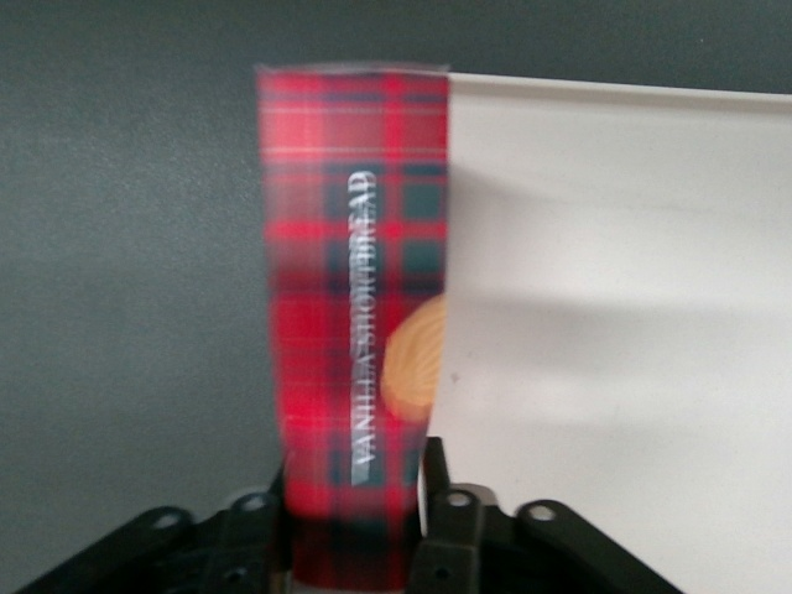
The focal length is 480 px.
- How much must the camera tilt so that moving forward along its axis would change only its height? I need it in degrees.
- 6 deg
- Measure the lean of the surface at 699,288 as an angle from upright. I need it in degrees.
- 89 deg
